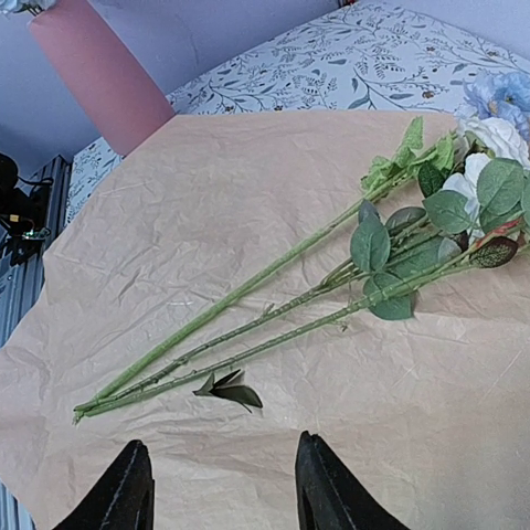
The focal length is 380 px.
hand lateral shift for the green leaf located at x=370, y=245 (centimetres; count right as positive): +11.2
jaw tips to the green leaf located at x=370, y=245 forward along the gripper's pointing direction (centimetres): 18.2
the paper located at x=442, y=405 left/right of gripper: right
